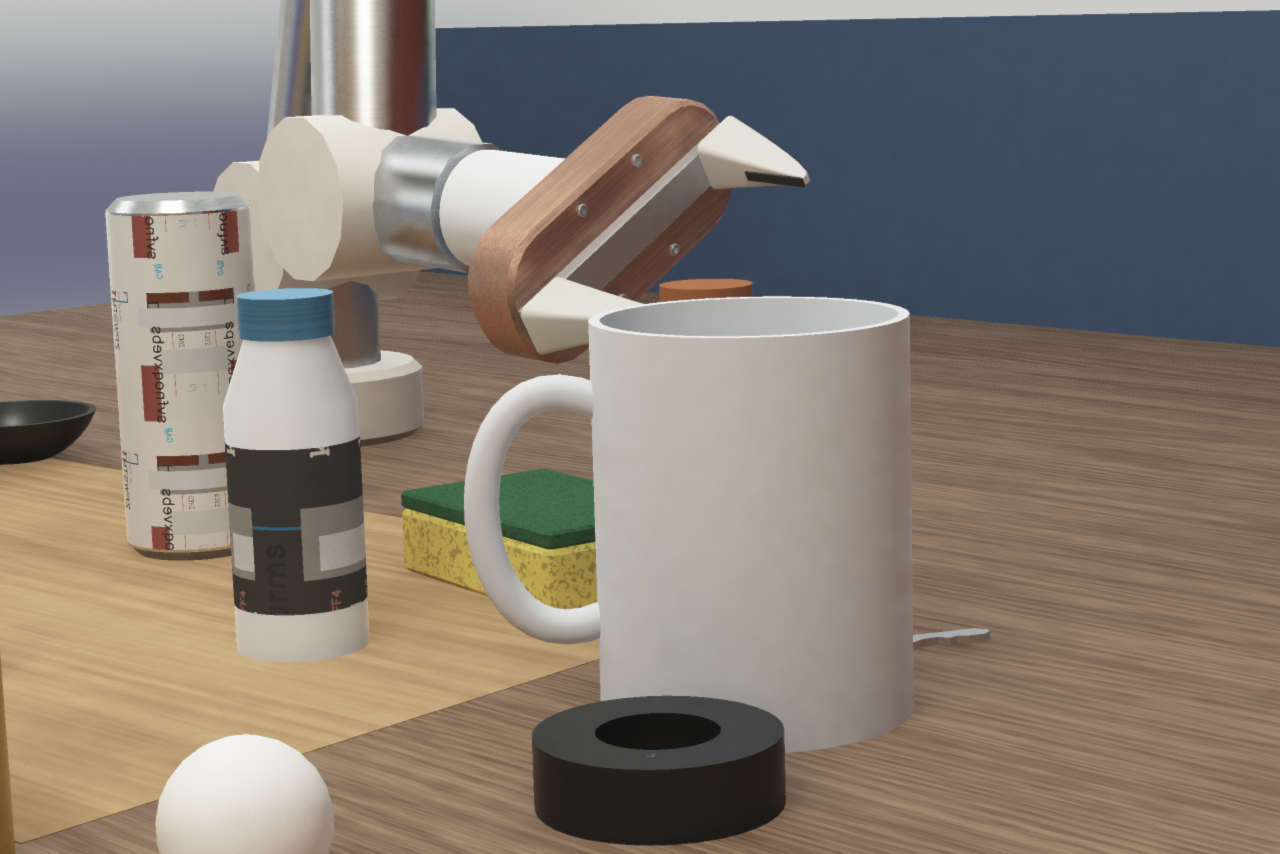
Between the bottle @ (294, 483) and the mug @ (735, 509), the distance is 17.1 centimetres.
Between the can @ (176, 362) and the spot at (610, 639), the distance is 28.2 centimetres.
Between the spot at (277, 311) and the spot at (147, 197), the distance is 18.1 centimetres.
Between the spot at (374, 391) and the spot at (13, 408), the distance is 17.9 centimetres.
